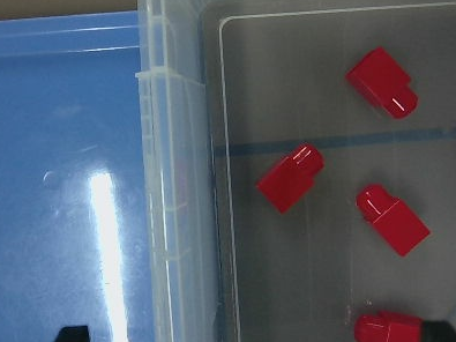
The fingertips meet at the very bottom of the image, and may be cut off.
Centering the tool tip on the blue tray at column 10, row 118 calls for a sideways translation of 19 cm left.
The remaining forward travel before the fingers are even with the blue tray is 32 cm.
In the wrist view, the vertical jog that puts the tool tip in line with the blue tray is 4 cm up.
